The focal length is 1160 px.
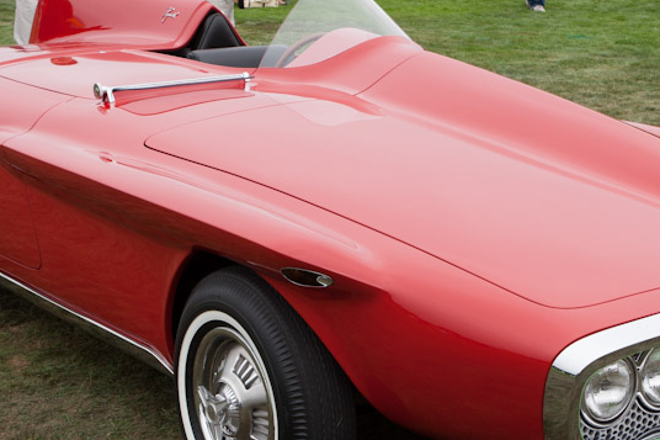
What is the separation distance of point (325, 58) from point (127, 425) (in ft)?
4.69

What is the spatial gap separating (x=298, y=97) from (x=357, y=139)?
52cm

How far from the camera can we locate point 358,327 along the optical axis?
2737mm

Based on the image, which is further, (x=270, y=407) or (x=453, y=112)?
(x=453, y=112)

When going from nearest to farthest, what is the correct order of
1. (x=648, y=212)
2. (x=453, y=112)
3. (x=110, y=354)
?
(x=648, y=212)
(x=453, y=112)
(x=110, y=354)

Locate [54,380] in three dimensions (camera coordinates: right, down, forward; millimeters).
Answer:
(-965, 563, 4107)

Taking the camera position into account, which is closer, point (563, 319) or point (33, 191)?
point (563, 319)

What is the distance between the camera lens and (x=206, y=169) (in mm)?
3277

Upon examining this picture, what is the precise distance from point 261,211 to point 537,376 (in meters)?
0.85

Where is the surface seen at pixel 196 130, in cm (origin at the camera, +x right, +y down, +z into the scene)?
(-40, -27, 352)

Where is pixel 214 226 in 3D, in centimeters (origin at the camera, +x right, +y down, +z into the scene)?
(-29, 2, 295)

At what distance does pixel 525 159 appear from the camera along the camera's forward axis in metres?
3.34

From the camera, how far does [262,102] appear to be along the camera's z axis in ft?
12.3

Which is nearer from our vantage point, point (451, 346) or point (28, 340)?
point (451, 346)

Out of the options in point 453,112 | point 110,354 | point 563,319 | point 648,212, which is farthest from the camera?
point 110,354

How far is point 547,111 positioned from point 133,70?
5.24 ft

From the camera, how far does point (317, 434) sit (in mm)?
2850

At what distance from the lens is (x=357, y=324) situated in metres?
2.74

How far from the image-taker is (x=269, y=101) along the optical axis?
377 cm

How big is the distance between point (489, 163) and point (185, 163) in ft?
2.84

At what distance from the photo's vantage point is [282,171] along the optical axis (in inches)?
125

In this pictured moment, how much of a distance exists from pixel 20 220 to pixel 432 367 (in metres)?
1.79

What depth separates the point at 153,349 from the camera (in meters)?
3.45
